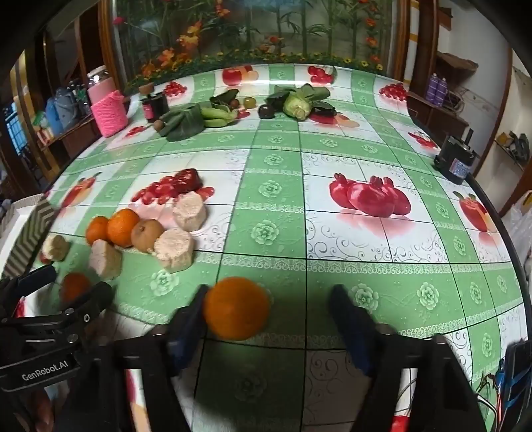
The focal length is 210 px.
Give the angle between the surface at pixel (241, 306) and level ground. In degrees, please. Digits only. 23
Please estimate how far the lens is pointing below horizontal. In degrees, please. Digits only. 47
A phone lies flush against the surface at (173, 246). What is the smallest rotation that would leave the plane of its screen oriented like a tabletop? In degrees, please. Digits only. 10
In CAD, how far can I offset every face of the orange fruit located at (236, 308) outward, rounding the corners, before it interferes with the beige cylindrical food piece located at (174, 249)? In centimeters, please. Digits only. 4.0
